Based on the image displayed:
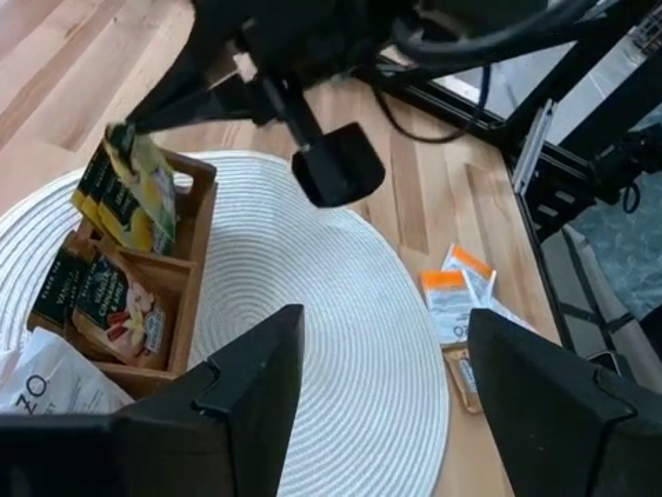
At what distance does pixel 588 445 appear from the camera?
0.201 feet

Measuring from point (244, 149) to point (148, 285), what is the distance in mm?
213

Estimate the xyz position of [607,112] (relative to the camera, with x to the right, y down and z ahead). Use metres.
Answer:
(1.409, -0.693, 2.189)

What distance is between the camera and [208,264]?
0.371m

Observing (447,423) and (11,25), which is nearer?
(447,423)

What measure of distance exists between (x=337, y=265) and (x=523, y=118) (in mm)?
469

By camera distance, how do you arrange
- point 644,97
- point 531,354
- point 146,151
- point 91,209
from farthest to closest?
1. point 644,97
2. point 146,151
3. point 91,209
4. point 531,354

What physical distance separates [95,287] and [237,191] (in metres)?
0.192

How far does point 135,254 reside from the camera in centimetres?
29.1

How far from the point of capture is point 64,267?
25.6 centimetres

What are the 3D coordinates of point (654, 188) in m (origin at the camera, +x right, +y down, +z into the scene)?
(1.695, -0.315, 2.233)

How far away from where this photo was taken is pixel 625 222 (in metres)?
2.334

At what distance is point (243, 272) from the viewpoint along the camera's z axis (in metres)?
0.378

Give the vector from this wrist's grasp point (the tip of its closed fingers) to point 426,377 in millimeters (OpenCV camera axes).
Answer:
(70, 96, 287)

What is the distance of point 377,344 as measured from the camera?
0.394m

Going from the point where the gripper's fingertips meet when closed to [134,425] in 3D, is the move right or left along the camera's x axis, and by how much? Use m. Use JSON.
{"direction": "left", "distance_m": 0.032}

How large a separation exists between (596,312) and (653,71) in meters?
1.175

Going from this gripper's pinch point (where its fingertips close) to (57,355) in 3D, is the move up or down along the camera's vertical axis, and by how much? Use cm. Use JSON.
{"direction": "down", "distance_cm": 3.1}

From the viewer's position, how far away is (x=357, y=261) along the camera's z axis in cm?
44.4

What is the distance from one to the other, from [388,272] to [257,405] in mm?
392

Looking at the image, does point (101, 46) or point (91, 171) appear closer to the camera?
point (91, 171)

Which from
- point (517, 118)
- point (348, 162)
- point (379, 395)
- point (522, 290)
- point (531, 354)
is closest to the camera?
point (531, 354)

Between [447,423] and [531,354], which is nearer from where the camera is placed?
[531,354]

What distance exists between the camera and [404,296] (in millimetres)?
444

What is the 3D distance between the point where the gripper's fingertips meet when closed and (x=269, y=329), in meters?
0.034

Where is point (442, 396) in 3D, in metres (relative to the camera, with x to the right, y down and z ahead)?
(0.099, 0.132, 0.390)

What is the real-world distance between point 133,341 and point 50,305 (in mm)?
48
